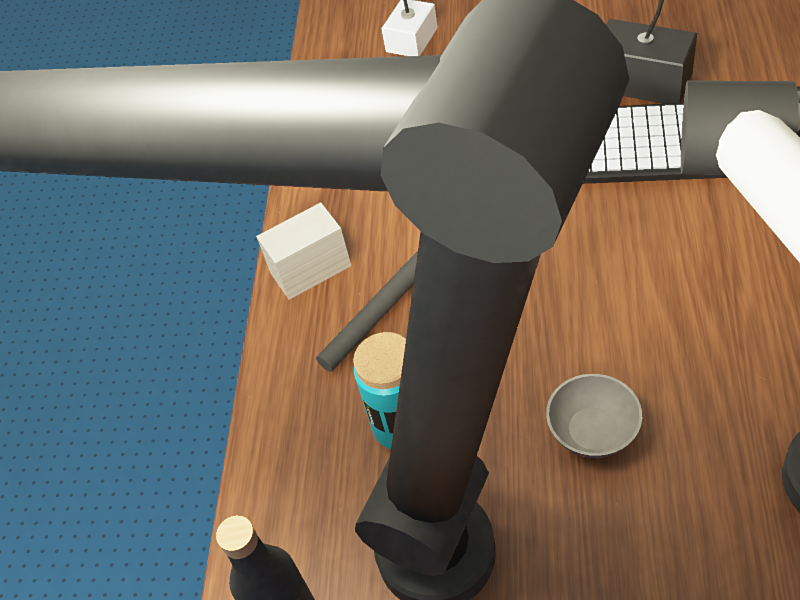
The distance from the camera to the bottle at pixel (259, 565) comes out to 84.4 centimeters.
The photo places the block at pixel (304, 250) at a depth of 121.0 centimeters.
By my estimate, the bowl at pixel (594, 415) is 109.5 centimeters from the camera.
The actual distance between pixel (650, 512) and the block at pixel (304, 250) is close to 49.3 centimeters.
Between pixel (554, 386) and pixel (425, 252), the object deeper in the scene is pixel (554, 386).
